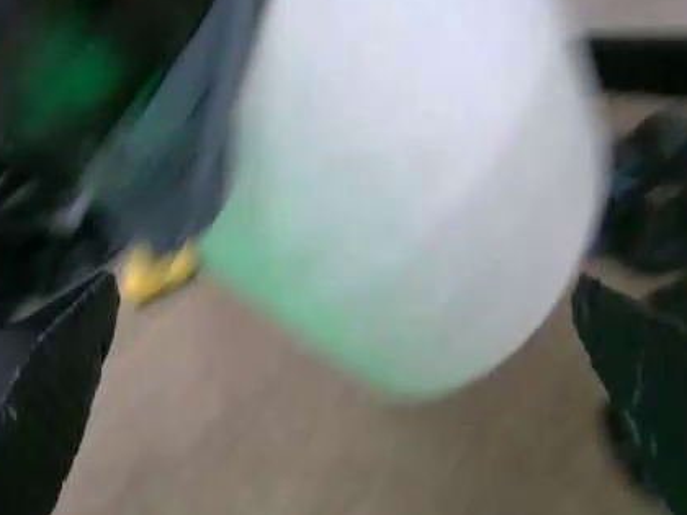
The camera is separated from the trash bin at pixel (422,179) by 0.222 m.
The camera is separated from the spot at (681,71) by 0.506 m.
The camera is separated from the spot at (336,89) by 0.194 m.
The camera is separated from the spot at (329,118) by 0.198 m.
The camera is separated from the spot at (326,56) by 0.188 m.
